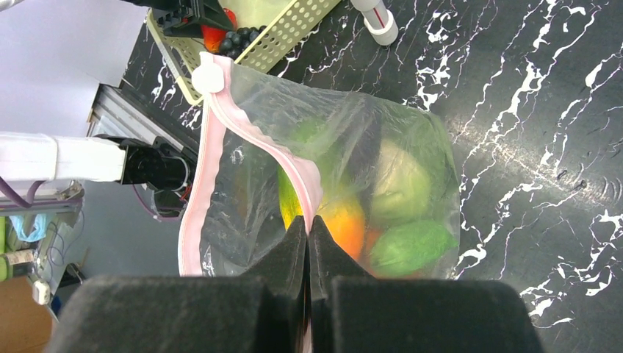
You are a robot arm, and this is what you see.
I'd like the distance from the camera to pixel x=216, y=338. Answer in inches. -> 1.2 inches
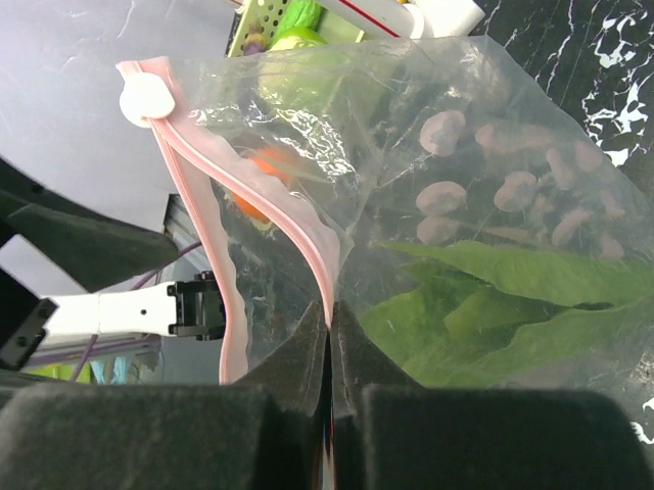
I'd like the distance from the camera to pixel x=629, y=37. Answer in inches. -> 13.8 inches
